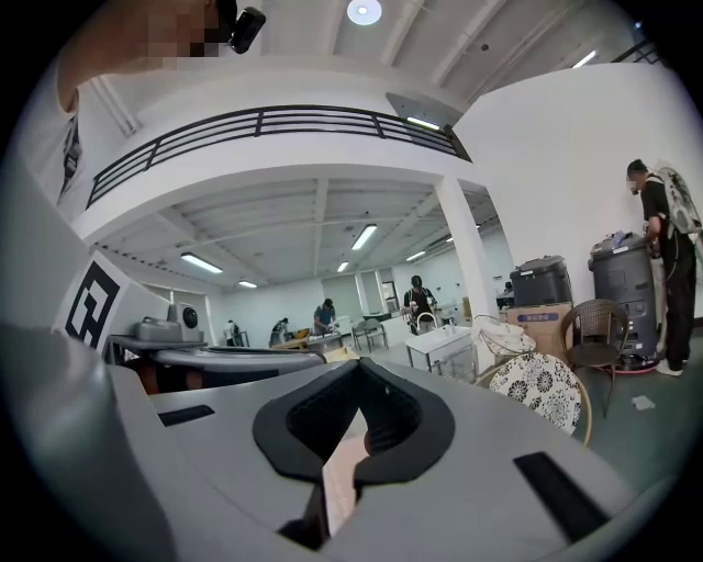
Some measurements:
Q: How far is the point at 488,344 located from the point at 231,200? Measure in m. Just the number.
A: 2.971
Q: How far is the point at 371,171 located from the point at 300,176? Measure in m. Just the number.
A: 0.699
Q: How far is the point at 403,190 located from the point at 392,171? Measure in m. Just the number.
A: 0.879
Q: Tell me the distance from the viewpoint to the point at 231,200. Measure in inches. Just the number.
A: 62.9
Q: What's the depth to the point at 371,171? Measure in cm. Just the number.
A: 149.2
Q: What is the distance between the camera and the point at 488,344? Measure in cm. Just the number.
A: 104.6
